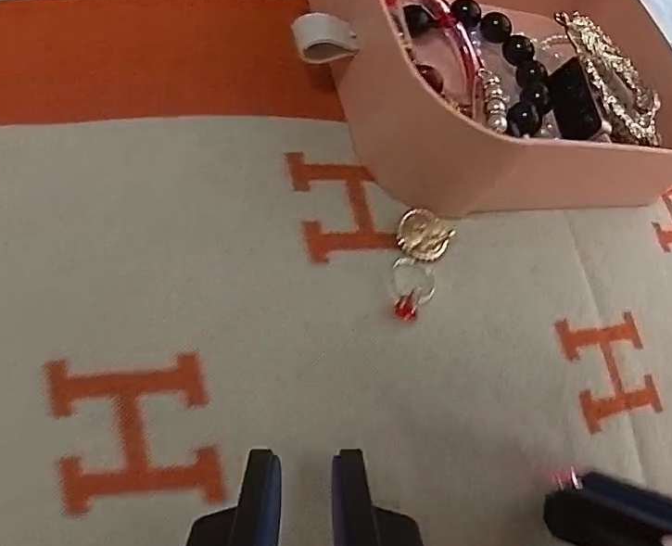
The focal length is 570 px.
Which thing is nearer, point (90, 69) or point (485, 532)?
point (485, 532)

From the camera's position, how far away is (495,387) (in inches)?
7.31

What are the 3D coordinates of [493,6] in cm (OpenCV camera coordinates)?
(8.7, -14.7, 28.0)

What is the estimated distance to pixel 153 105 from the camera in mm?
196

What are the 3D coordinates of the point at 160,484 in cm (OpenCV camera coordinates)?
(-4.8, 5.8, 14.4)

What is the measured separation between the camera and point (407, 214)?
7.89 inches

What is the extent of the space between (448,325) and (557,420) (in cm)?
5.3

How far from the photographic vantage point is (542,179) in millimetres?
199

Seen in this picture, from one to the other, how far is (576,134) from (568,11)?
116 millimetres

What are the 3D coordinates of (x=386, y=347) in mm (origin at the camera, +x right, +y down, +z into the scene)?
(16, 24, 181)

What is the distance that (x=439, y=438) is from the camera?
0.567 ft

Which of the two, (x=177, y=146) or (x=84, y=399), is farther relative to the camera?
(x=177, y=146)

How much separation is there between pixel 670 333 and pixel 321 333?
0.162 metres

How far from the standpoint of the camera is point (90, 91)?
0.626 ft

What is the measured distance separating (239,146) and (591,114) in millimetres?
146

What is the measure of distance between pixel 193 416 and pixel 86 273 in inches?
2.17

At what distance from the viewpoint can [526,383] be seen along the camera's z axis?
19.0cm

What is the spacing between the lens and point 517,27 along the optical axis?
0.915ft

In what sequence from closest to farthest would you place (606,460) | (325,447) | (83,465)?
(83,465) < (325,447) < (606,460)

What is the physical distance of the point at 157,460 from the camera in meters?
0.147

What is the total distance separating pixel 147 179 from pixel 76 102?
45 mm

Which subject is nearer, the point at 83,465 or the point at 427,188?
the point at 83,465

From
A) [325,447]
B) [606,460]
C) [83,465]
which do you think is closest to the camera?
[83,465]
